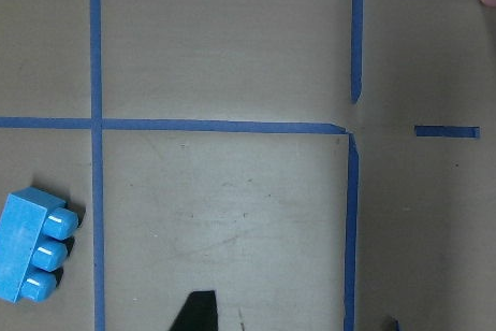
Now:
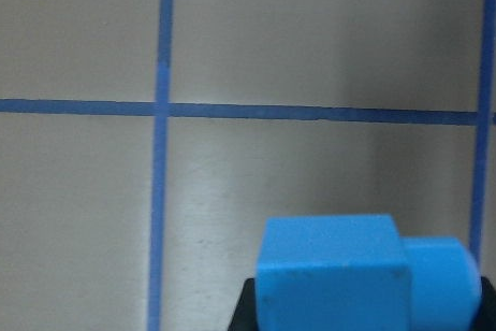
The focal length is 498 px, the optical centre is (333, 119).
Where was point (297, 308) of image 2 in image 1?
out of view
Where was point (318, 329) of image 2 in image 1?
out of view
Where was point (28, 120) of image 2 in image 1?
out of view
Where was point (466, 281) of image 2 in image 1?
moved
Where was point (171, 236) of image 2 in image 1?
out of view
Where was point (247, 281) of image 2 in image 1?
on the gripper
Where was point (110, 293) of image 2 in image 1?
[55, 15]
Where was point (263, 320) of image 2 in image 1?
on the gripper
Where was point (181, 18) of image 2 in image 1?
out of view
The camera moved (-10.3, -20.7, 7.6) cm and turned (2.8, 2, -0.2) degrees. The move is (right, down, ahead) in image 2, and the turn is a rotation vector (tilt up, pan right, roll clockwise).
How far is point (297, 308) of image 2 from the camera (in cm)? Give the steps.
Match in image 1: out of view, so can't triangulate
Depth by eye ≈ 13.3 cm
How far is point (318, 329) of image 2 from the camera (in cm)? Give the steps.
Match in image 1: out of view, so can't triangulate
Depth by eye ≈ 13.5 cm
